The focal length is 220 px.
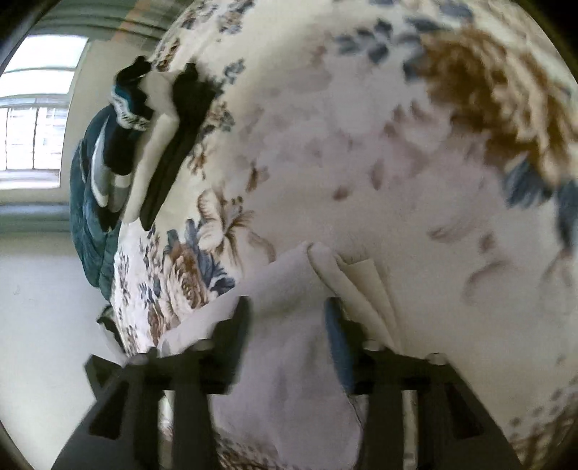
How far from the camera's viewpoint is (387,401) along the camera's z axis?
0.049 metres

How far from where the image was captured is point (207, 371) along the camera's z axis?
2.46 inches

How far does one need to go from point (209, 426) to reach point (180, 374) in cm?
2.3

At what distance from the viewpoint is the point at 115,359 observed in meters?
1.320

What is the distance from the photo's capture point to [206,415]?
4.2 cm

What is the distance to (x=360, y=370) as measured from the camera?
6.6cm

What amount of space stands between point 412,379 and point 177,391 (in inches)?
2.93

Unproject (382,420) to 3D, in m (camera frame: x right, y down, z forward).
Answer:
(0.026, 0.047, 0.042)

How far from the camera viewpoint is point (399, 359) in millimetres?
65

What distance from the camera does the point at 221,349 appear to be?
2.78 inches

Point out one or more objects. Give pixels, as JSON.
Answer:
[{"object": "cloth", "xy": [365, 289]}, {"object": "teal quilt", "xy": [86, 202]}]

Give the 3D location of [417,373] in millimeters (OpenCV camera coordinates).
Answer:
(44, 43, 57)

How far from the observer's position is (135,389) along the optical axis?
4.7 cm
